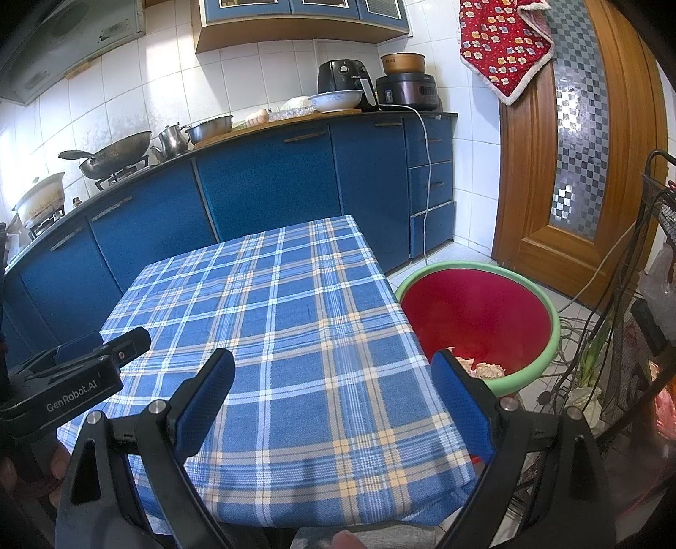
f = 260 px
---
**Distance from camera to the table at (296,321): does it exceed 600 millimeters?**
no

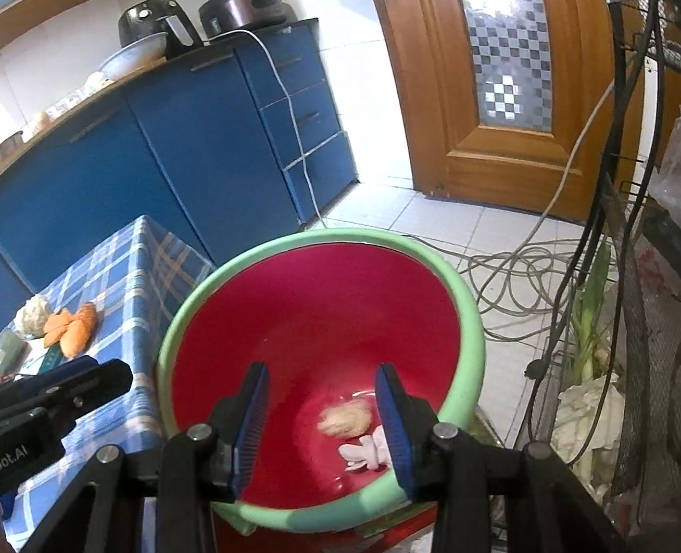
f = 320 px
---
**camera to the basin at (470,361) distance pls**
~154 millimeters

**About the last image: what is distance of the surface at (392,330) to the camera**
~333 millimeters

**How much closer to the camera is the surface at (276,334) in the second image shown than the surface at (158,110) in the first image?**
448 millimeters

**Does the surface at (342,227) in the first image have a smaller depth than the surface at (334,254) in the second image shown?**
no

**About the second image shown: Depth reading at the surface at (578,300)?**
~404 millimeters

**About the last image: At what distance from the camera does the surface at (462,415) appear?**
~137 millimeters

